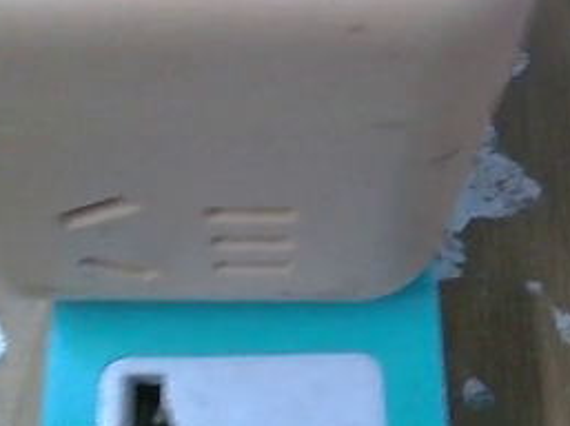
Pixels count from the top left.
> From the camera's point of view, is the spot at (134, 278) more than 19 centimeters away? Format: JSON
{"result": false}
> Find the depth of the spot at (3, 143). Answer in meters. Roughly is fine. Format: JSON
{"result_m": 0.07}
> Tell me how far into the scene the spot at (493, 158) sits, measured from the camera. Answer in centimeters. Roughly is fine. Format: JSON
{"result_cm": 15}
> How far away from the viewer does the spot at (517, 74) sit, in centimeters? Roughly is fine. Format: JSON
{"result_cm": 15}
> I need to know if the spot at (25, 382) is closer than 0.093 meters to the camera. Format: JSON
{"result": false}
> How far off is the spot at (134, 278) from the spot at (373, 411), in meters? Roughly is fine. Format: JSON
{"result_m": 0.03}
